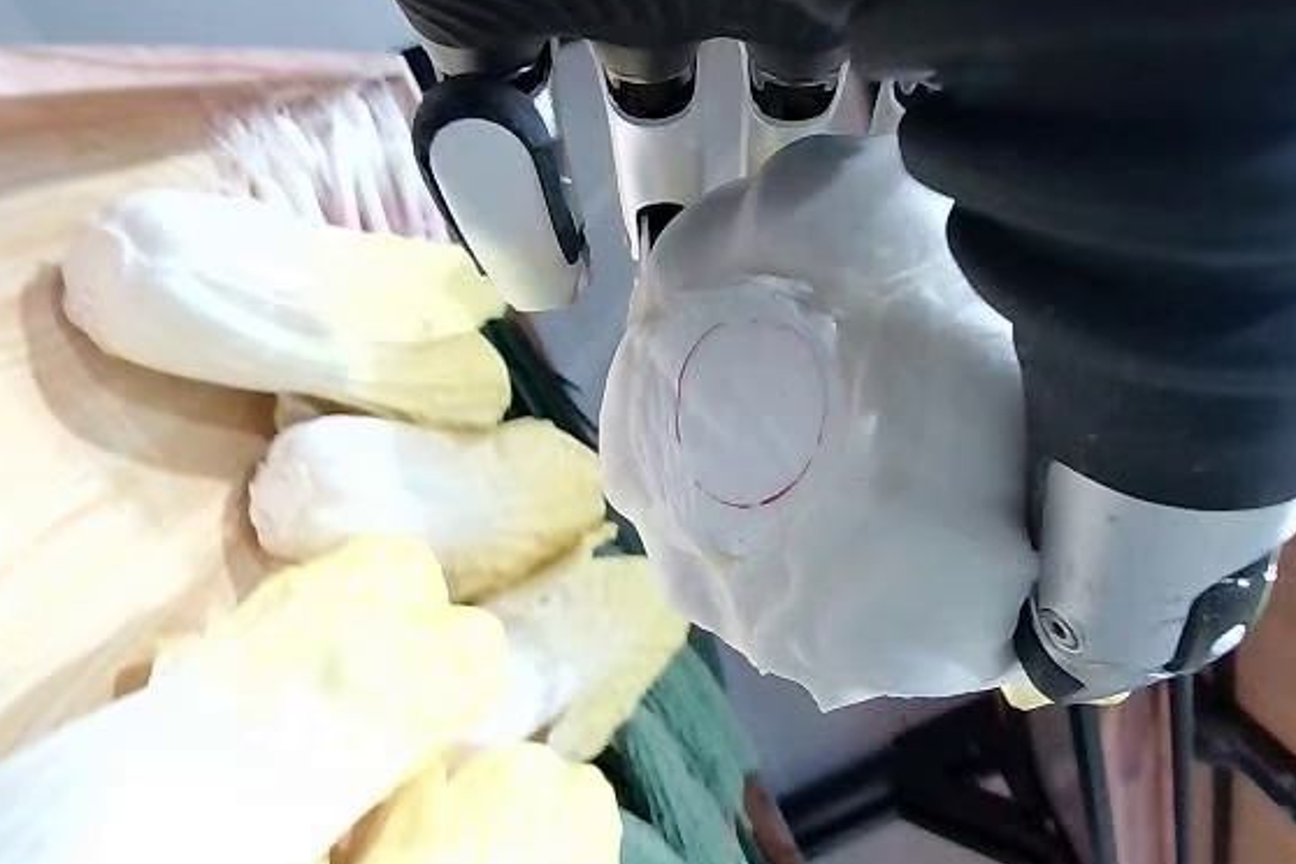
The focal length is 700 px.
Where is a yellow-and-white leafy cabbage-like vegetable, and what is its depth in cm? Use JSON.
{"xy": [221, 289], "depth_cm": 25.0}
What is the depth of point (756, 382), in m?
0.10
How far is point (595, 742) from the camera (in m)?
0.36
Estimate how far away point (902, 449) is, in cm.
9.0
